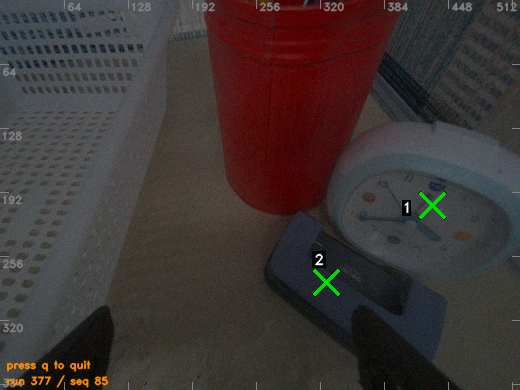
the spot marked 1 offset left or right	119 mm to the right
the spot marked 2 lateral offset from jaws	58 mm to the right
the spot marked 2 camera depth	162 mm
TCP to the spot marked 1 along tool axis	69 mm
